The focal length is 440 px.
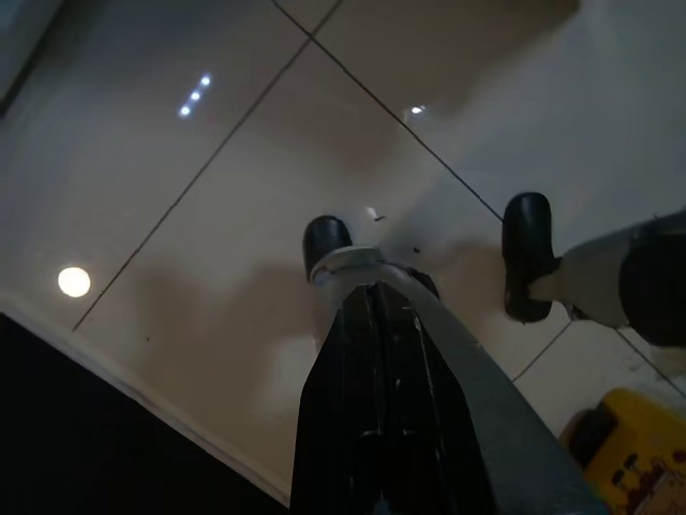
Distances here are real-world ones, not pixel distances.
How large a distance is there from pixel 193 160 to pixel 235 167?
55 mm

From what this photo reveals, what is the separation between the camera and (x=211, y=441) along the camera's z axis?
25.15 inches

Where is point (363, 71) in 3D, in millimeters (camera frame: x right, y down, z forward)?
(20, -243, 574)

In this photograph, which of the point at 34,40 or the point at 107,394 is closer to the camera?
the point at 34,40

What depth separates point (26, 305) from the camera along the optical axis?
1.936 ft

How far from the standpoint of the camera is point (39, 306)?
1.942 feet

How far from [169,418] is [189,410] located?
1.18 inches

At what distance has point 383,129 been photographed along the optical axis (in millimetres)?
590

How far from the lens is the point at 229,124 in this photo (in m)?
0.576

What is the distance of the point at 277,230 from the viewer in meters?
0.606

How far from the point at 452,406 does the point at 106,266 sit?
62.7 centimetres

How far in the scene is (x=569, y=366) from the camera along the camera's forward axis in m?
0.669

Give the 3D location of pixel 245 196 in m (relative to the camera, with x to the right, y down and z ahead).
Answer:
(-0.139, -0.082, 0.595)

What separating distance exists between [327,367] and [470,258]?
0.582 meters

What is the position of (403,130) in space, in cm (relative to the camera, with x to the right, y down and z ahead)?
(7.4, -17.1, 59.2)

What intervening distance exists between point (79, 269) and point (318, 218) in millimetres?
331

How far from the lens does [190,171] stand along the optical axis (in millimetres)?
585

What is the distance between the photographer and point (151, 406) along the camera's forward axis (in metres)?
0.624

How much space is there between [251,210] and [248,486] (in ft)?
1.345
